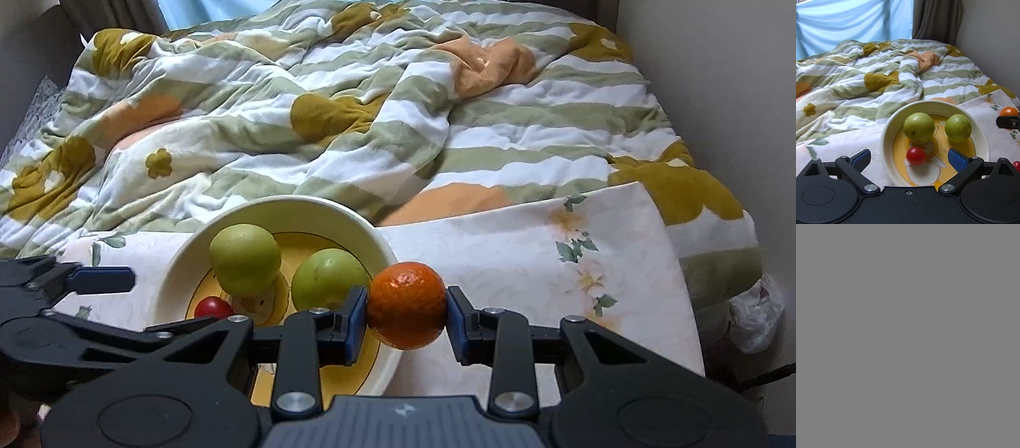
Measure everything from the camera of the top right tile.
Q: Let's figure out how wide the red cherry tomato at pixel (915, 155) is.
A. 11.0 centimetres
B. 3.3 centimetres
C. 20.1 centimetres
D. 6.0 centimetres
A: B
Q: Range to the red cherry tomato at pixel (915, 155)?
A. 20.0 centimetres
B. 37.2 centimetres
A: A
Q: How far away from the viewer does the rumpled green-and-white striped duvet at pixel (857, 74) sit?
A. 15.9 centimetres
B. 57.7 centimetres
C. 24.5 centimetres
D. 37.6 centimetres
A: B
